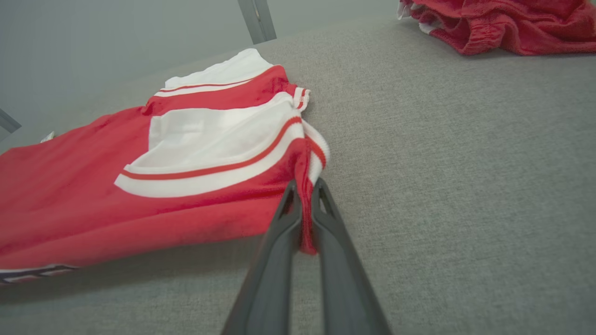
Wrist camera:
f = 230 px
Operator: camera distance: the point at (194, 321) less than the point at (402, 70)?
Robot: Yes
Operator: Tell me: the point at (450, 60) or the point at (539, 141), which is nearer the camera?
Robot: The point at (539, 141) is closer.
Operator: Give the depth of the point at (477, 46) relative to the camera. (in millimetres)
Robot: Its depth is about 206 mm.
